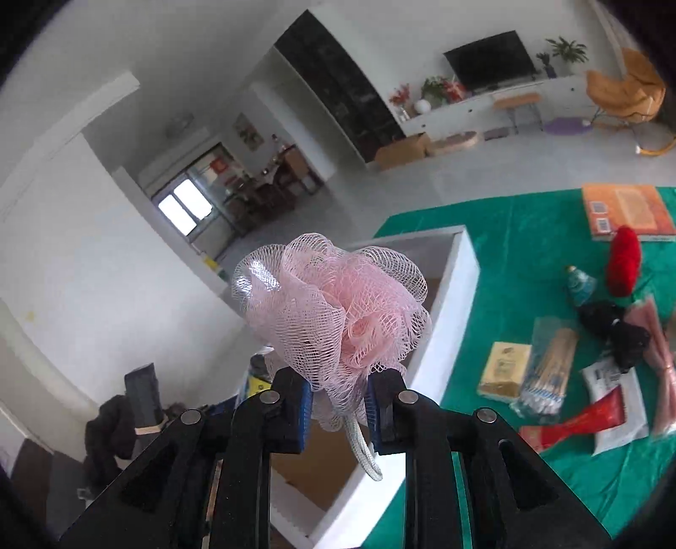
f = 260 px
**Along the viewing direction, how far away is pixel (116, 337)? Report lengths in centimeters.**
156.7

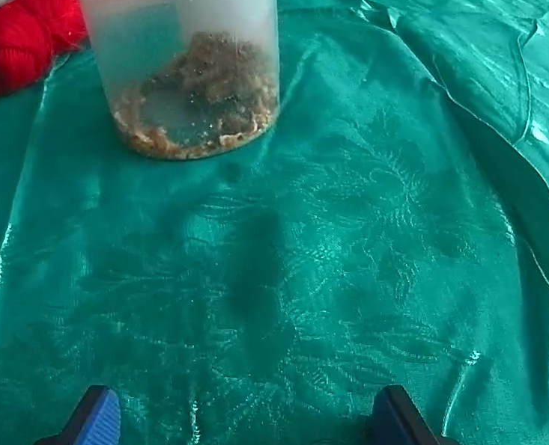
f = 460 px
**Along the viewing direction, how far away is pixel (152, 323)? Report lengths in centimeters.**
13.7

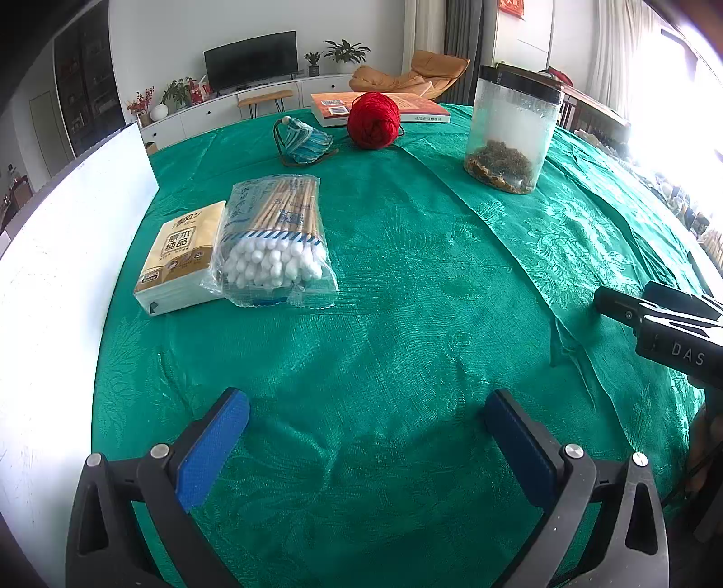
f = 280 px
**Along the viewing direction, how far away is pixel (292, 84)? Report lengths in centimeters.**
189.0

